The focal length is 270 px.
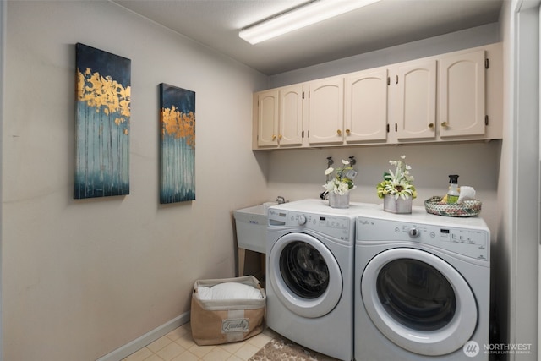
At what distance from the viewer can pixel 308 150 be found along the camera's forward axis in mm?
2877

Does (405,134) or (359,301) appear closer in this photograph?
(359,301)

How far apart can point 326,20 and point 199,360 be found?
2518 millimetres

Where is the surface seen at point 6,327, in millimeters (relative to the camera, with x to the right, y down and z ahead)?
(-1330, 740, 1369)

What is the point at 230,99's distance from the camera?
264 centimetres

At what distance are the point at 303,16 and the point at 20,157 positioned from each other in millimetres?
1829

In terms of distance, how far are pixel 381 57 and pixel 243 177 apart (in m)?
1.71

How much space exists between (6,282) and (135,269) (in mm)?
669

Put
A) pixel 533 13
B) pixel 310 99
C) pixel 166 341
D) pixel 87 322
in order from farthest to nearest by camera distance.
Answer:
pixel 310 99
pixel 166 341
pixel 87 322
pixel 533 13

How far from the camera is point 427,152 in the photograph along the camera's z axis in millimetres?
2273

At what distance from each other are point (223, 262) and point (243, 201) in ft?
2.08

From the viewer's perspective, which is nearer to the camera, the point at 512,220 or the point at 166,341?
the point at 512,220

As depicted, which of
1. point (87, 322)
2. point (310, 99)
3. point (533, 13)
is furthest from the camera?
point (310, 99)

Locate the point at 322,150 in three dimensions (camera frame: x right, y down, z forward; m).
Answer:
(0.53, -0.31, 2.80)

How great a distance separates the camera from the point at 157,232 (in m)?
2.04

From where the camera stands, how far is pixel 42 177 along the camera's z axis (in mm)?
1476

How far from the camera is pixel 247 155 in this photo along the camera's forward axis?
9.44ft

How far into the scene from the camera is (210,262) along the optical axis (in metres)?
2.46

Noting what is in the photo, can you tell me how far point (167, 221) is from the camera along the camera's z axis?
2111mm

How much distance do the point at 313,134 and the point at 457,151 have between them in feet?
3.81

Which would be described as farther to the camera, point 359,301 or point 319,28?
point 319,28

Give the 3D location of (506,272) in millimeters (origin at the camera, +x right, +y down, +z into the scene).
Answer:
(1286, 502, 1480)

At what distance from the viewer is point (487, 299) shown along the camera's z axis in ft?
4.50
